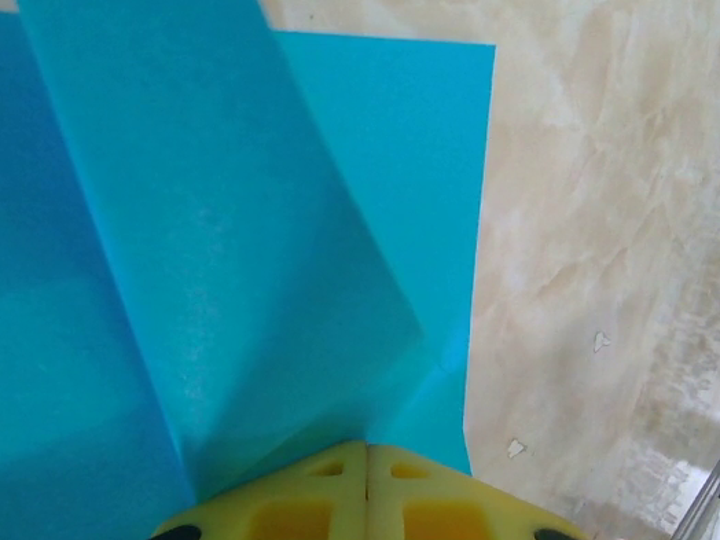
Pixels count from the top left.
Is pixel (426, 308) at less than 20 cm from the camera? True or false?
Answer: true
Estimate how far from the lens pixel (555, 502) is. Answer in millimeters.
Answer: approx. 182 mm
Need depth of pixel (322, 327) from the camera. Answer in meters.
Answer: approx. 0.080 m
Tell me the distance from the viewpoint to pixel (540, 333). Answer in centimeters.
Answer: approx. 13.9 cm
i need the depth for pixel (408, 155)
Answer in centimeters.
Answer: approx. 8.5 cm
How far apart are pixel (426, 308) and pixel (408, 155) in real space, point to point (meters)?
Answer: approx. 0.028 m
